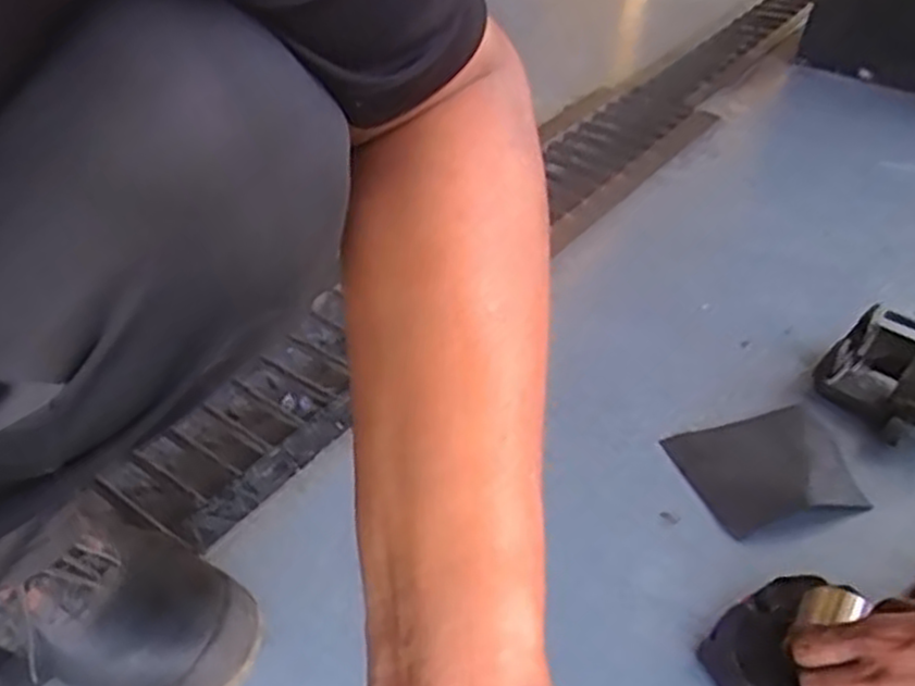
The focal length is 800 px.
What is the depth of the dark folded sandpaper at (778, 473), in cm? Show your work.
Endpoints: (660, 441), (871, 507)
Physical size ≈ 18.9 cm
Apparent size = √((871 − 660)² + (507 − 441)²) = 221 px
Depth = focal length × physical size ÷ apparent size = 800 × 18.9 ÷ 221 = 68.4 cm
